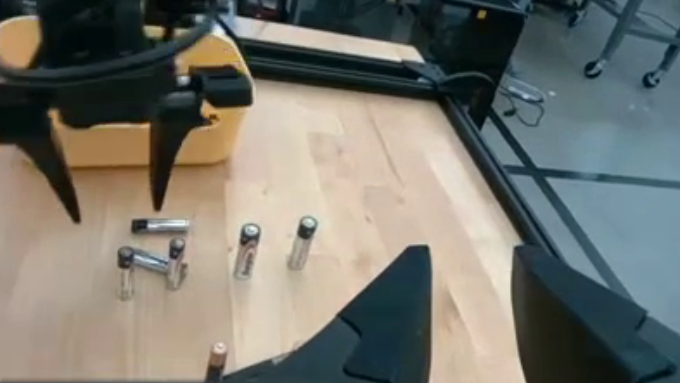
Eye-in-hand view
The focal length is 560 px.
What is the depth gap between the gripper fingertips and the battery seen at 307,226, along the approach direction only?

29.9 centimetres ahead.

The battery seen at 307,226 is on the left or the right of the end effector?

Left, as far as I can tell.

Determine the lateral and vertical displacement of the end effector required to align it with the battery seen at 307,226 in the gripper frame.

Move the gripper 10.0 centimetres left and 13.9 centimetres down.

